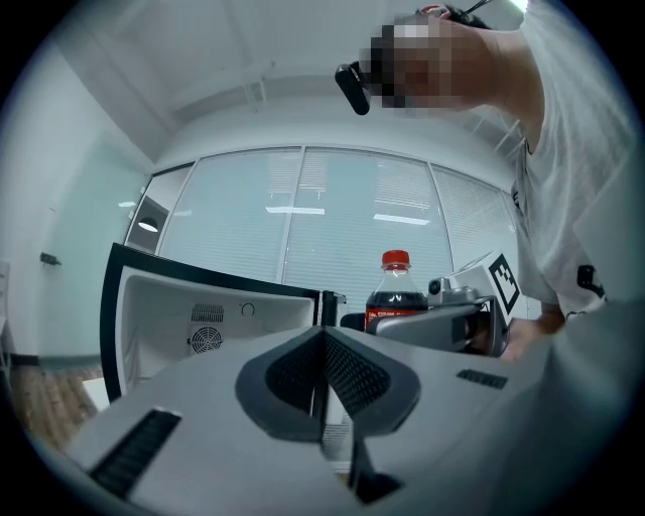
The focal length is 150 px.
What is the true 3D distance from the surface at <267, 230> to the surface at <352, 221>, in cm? Taking depth into account, the surface at <267, 230> and the surface at <352, 221> are 51.1 cm apart.
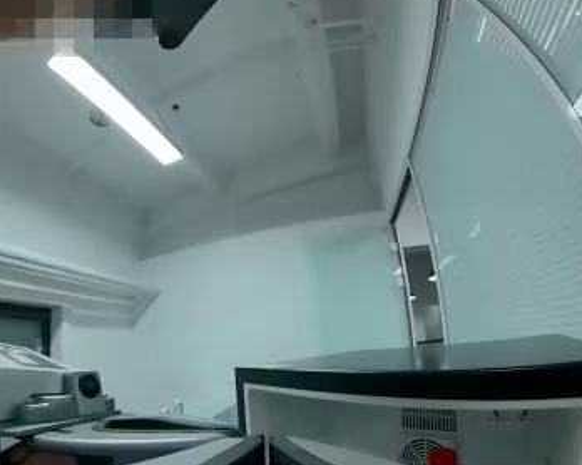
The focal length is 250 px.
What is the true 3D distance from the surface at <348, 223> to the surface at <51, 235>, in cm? Taking depth into account, the surface at <348, 223> and the surface at <51, 235> are 279.4 cm apart.
